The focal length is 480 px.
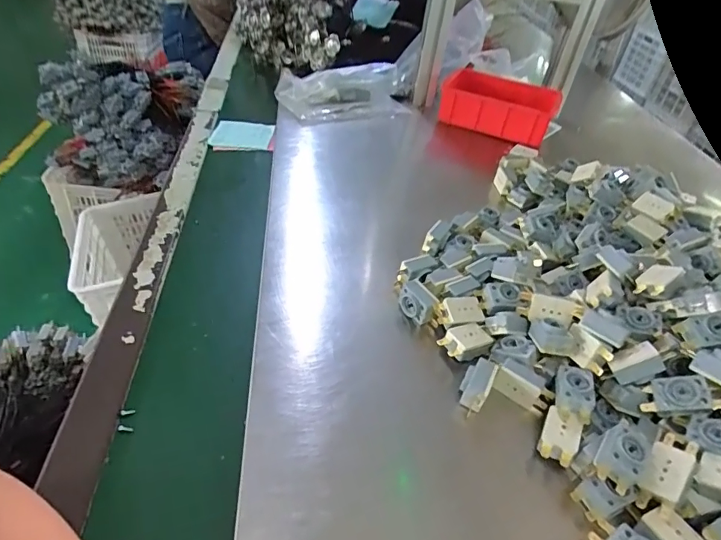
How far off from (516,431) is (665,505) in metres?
0.110

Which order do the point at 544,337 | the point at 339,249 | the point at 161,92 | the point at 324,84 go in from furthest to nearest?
1. the point at 161,92
2. the point at 324,84
3. the point at 339,249
4. the point at 544,337

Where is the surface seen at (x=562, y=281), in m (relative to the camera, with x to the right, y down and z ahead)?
(0.209, 0.012, 0.495)

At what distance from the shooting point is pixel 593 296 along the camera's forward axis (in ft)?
1.490

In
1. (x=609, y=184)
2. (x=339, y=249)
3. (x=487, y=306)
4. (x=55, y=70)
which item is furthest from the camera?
(x=55, y=70)

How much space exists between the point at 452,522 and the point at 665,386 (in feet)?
0.666

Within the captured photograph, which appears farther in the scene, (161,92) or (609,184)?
(161,92)

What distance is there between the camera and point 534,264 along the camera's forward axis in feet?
1.667

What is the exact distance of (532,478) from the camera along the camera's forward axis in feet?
1.235

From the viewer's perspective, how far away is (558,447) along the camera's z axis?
369 mm

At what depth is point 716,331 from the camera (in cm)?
39.8

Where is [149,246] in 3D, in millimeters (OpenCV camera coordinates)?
(-236, -26, 537)

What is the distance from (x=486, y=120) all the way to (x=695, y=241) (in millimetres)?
427

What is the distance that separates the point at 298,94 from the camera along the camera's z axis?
33.40 inches

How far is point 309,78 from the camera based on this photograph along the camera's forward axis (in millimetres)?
841

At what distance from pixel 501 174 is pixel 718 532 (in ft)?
1.639

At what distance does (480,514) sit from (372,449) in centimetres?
8.8

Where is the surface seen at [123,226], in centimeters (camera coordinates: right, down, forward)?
(-70.6, -12.8, 142.7)

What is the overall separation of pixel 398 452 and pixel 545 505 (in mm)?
117

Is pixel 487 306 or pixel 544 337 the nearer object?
pixel 544 337

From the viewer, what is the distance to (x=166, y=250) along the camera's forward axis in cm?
54.0

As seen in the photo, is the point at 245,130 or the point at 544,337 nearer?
the point at 544,337

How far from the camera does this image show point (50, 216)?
1813mm
